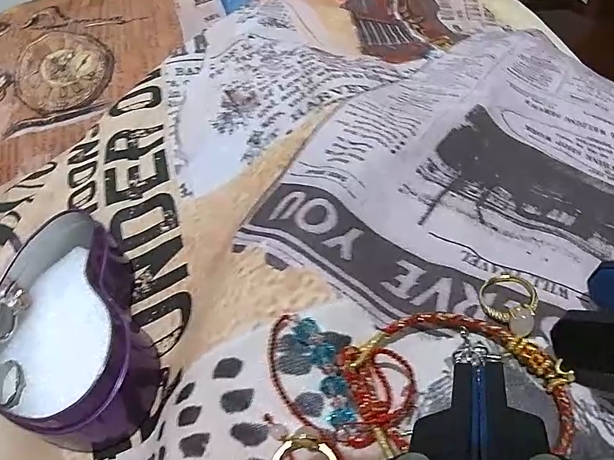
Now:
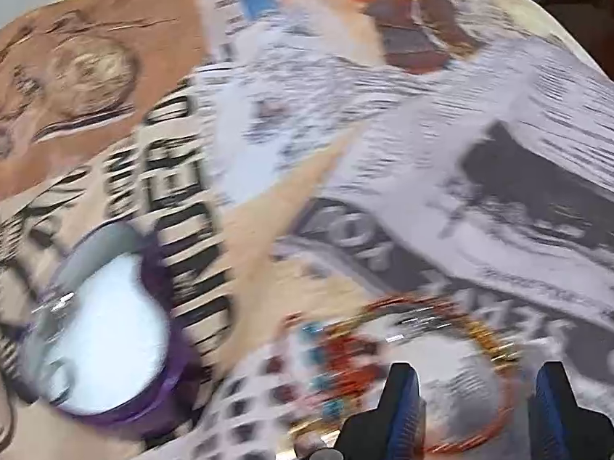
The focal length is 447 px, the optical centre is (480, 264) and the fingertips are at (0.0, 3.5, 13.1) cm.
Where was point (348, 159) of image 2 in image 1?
[315, 144]
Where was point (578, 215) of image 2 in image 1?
[568, 202]
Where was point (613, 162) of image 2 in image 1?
[602, 151]
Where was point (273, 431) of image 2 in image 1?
[228, 442]
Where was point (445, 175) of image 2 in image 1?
[422, 160]
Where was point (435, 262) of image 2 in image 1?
[411, 249]
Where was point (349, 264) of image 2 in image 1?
[314, 253]
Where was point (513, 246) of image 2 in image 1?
[498, 233]
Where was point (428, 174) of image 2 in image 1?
[403, 159]
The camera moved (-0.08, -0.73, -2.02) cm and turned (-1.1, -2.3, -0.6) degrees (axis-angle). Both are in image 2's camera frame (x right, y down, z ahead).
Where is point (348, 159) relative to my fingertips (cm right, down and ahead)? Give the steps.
In image 1: (315, 144)
Lens distortion: too large to triangulate
Depth ≈ 20.9 cm
Right of the camera ≈ -6.5 cm
Down from the camera ≈ -5.1 cm
Offset = (right, down, depth) - fingertips = (-6.5, -5.1, 20.9) - (0.0, 3.5, 13.1) = (-6.5, -8.6, 7.8) cm
Is that point where the fingertips would close? no
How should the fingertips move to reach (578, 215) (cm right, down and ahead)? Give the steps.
In image 1: (568, 202)
Lens distortion: small
Without the rotation = (568, 202) rotated by (1.1, 2.3, 0.6) degrees = (588, 194)
Disparity in y = 194 - 215 = -21 px
Pixels from centre = 194 - 264 = -70 px
Depth = (focal length × move down - pixels from centre × move ahead) / disparity = (447 × (-0.73) - (-70) × (-2.02)) / (-21) = (-326.31 - 141.4) / (-21) = -467.71 / (-21) = 22.3 cm
Right of the camera = (x - centre x) × depth / focal length = (578 - 480) × 22.3 / 447 = 4.9 cm
Down from the camera = (y - centre y) × depth / focal length = (215 - 264) × 22.3 / 447 = -2.4 cm
Offset = (right, down, depth) - fingertips = (4.9, -2.4, 22.3) - (0.0, 3.5, 13.1) = (4.9, -5.9, 9.2) cm
Is that point where the fingertips would close? no
